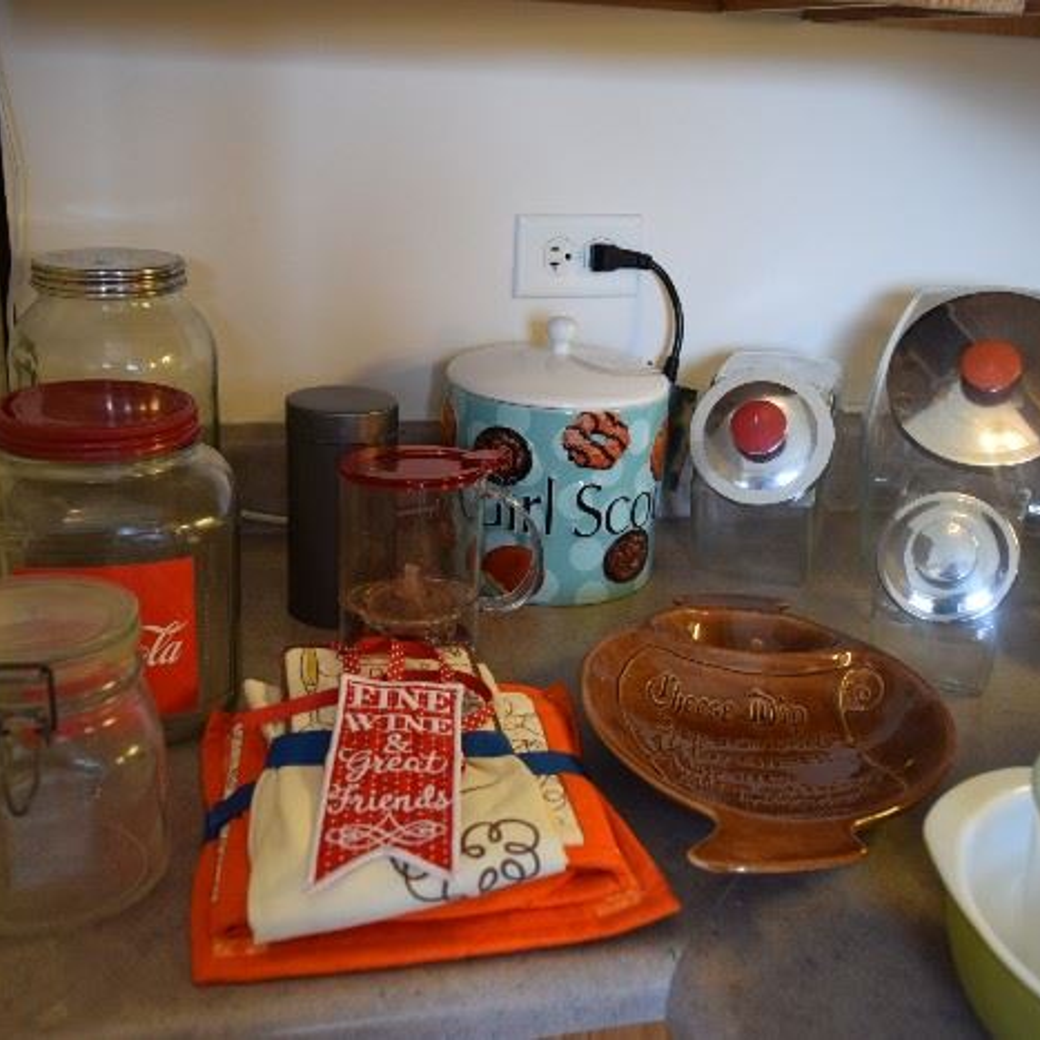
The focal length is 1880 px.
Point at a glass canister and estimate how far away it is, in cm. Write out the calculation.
Position in the image: (116, 522)
Opposite edges: (14, 393), (232, 687)
Span in the image = sqrt((232 - 14)**2 + (687 - 393)**2) = 366 px
True span ~ 24.2 cm
Distance = focal length * true span / span in the image = 1880 * 24.2 / 366 = 124.3 cm
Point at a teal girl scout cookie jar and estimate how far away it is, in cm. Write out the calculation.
Position in the image: (566, 459)
Opposite edges: (531, 346), (611, 597)
Span in the image = sqrt((611 - 531)**2 + (597 - 346)**2) = 263 px
True span ~ 20.9 cm
Distance = focal length * true span / span in the image = 1880 * 20.9 / 263 = 149.4 cm
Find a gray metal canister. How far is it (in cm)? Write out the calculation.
Position in the image: (321, 486)
Opposite edges: (301, 620), (341, 386)
Span in the image = sqrt((341 - 301)**2 + (620 - 386)**2) = 237 px
True span ~ 17.9 cm
Distance = focal length * true span / span in the image = 1880 * 17.9 / 237 = 142.0 cm
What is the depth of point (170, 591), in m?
1.235
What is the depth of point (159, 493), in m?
1.263
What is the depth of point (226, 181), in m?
1.534
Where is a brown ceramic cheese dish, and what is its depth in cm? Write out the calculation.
Position in the image: (767, 731)
Opposite edges: (584, 673), (936, 785)
Span in the image = sqrt((936 - 584)**2 + (785 - 673)**2) = 369 px
True span ~ 25.8 cm
Distance = focal length * true span / span in the image = 1880 * 25.8 / 369 = 131.4 cm
